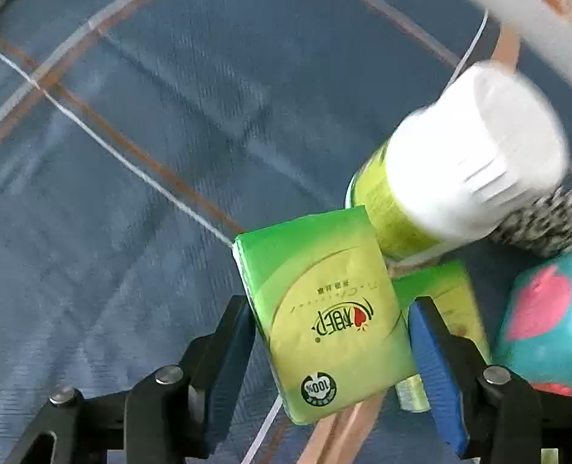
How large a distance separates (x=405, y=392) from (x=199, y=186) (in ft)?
0.446

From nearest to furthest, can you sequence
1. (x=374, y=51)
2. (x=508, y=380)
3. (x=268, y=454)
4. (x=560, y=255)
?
(x=508, y=380) → (x=268, y=454) → (x=560, y=255) → (x=374, y=51)

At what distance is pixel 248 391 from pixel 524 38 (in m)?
0.455

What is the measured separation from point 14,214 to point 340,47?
0.703ft

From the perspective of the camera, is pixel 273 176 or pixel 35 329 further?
pixel 273 176

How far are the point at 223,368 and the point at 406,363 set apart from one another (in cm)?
6.0

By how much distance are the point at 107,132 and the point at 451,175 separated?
0.159m

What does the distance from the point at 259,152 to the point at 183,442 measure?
0.478ft

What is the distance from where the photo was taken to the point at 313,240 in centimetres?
11.8

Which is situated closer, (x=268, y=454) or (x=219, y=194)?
(x=268, y=454)

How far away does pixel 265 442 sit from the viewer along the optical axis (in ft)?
0.469

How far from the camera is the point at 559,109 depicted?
26.8 centimetres

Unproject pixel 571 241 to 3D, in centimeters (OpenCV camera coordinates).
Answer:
(15.9, 0.8, 16.3)

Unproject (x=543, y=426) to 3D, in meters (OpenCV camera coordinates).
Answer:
(0.054, 0.044, 0.058)

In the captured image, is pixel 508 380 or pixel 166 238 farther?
pixel 166 238

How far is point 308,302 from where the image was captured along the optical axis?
0.111 m

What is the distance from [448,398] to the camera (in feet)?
0.241

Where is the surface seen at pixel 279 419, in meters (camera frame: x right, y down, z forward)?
(-0.005, 0.082, 0.148)

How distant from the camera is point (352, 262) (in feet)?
0.385

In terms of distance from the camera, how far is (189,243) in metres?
0.164

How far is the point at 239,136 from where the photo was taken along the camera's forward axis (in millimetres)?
186

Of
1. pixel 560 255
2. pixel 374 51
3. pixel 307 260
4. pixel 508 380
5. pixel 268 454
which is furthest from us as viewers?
pixel 374 51

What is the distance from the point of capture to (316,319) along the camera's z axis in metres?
0.110
